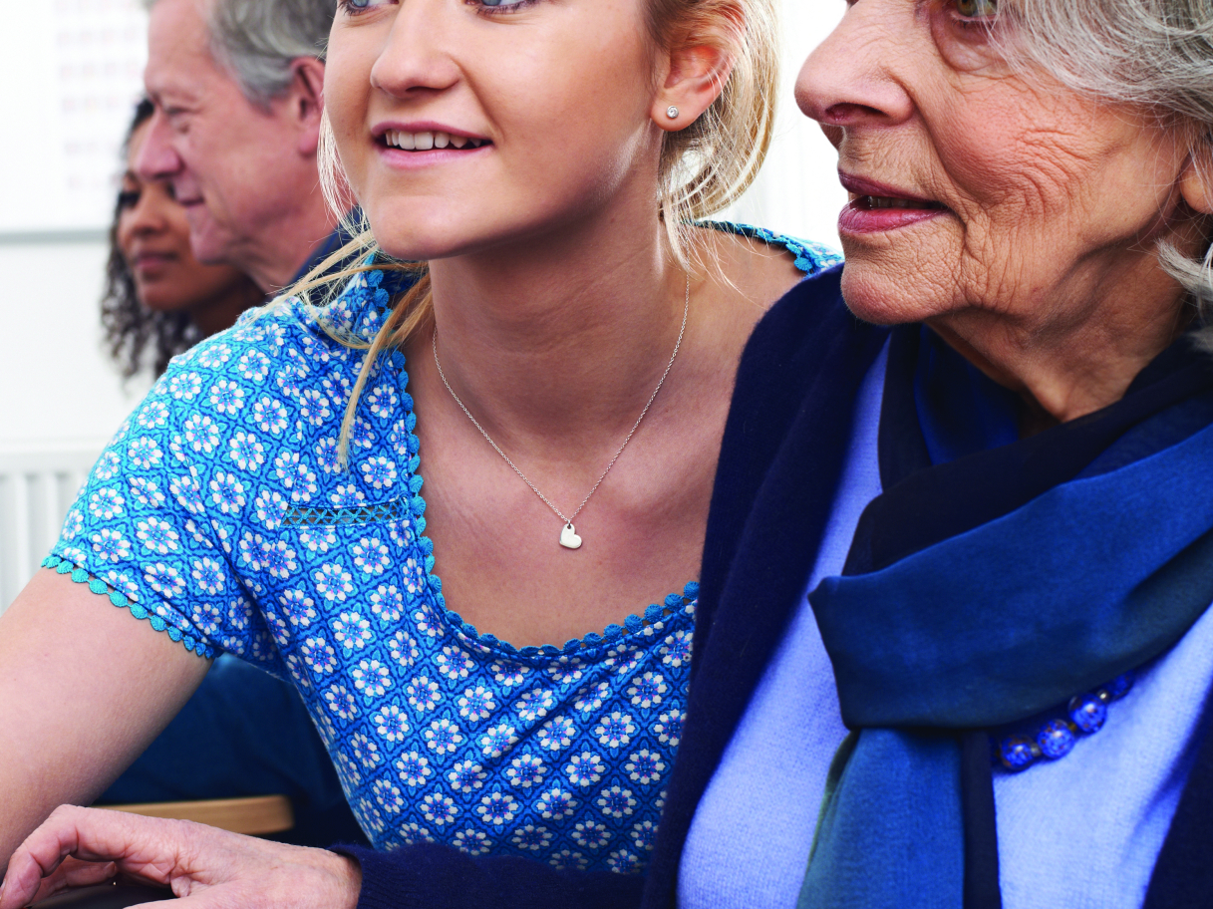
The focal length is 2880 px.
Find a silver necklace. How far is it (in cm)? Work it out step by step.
Position in the image: (614, 455)
Edges: (511, 468), (688, 333)
Apparent span = √((688 - 511)² + (468 - 333)²) = 223 px
True span ≈ 11.3 cm
Depth = focal length × true span / apparent span = 2880 × 11.3 / 223 = 145.9 cm
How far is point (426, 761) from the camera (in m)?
1.422
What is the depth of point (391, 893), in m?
1.207
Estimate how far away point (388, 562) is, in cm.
144.6
